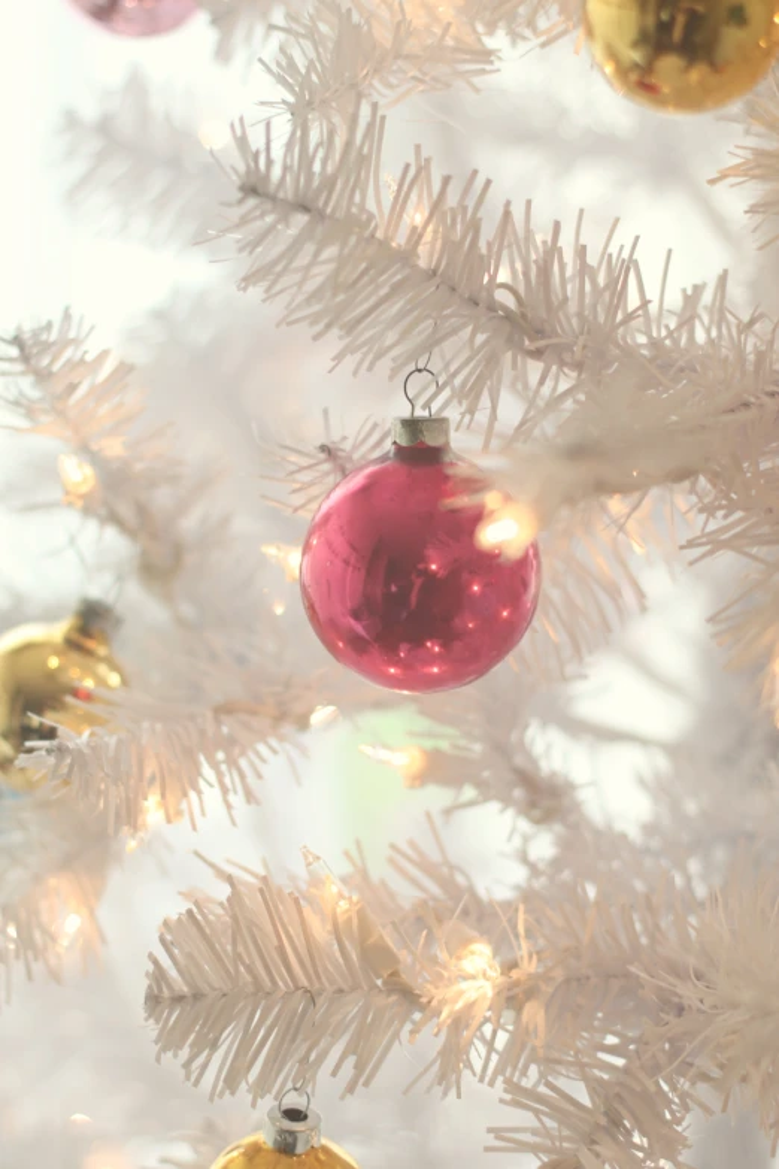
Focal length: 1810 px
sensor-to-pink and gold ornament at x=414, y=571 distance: 43.9 cm
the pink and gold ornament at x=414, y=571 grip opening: 5.8 cm
